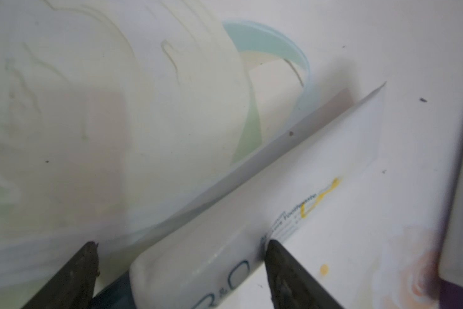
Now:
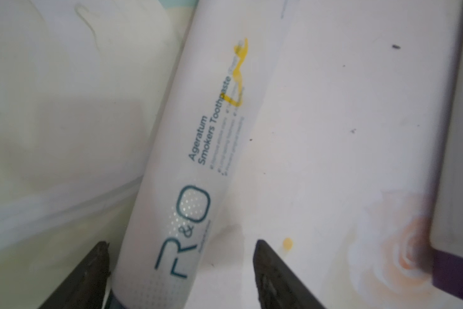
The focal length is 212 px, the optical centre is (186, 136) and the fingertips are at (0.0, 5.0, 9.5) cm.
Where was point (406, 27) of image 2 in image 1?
[431, 84]
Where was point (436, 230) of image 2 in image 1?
[444, 263]
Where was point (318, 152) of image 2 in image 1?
[355, 189]
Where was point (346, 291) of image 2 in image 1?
out of view
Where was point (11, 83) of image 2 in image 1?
[100, 111]
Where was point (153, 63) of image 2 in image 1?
[225, 101]
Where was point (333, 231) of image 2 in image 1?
[361, 260]
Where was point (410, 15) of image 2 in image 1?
[436, 73]
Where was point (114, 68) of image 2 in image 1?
[192, 103]
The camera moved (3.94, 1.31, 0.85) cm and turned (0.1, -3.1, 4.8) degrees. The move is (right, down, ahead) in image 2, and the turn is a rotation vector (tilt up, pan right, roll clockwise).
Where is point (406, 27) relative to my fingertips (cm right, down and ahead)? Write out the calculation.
Same point in image 1: (431, 84)
Lens distortion: small
With the camera's turn undone = (431, 84) rotated by (-0.1, 3.1, -4.8) degrees = (454, 59)
Shift in x = 454 - 406 = 48 px
Pixels from centre = 454 - 186 = 268 px
Depth = (focal length * move right - pixels from centre * move ahead) / shift = (212 * 3.94 - 268 * 0.85) / 48 = (835.28 - 227.8) / 48 = 607.48 / 48 = 12.7 cm
Right of the camera: about 13.2 cm
Down from the camera: about -6.0 cm
From the fingertips = (right, down, depth) - fingertips = (13.2, -6.0, 12.7) - (0.0, 5.0, 9.5) = (13.2, -11.0, 3.2) cm
Between the fingers? no
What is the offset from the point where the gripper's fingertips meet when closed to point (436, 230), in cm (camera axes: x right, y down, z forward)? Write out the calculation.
Same point in image 1: (444, 263)
Lens distortion: small
With the camera's turn undone = (444, 263) rotated by (-0.1, 3.1, -4.8) degrees = (486, 249)
Shift in x = 486 - 436 = 50 px
Pixels from centre = 486 - 186 = 300 px
Depth = (focal length * move right - pixels from centre * move ahead) / shift = (212 * 3.94 - 300 * 0.85) / 50 = (835.28 - 255) / 50 = 580.28 / 50 = 11.6 cm
Right of the camera: about 13.7 cm
Down from the camera: about 4.8 cm
From the fingertips = (right, down, depth) - fingertips = (13.7, 4.8, 11.6) - (0.0, 5.0, 9.5) = (13.7, -0.2, 2.1) cm
Between the fingers? no
